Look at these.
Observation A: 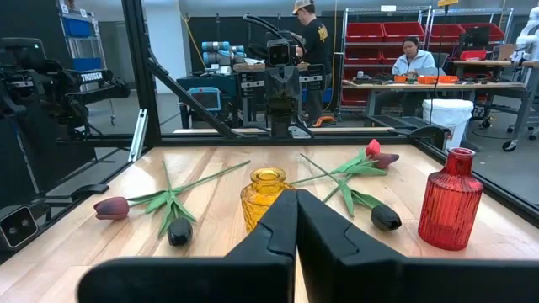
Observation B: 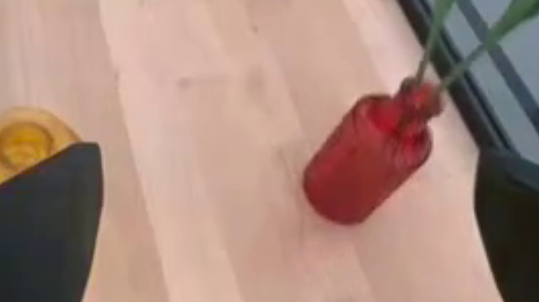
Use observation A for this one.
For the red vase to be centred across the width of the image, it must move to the left.
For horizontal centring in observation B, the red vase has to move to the left.
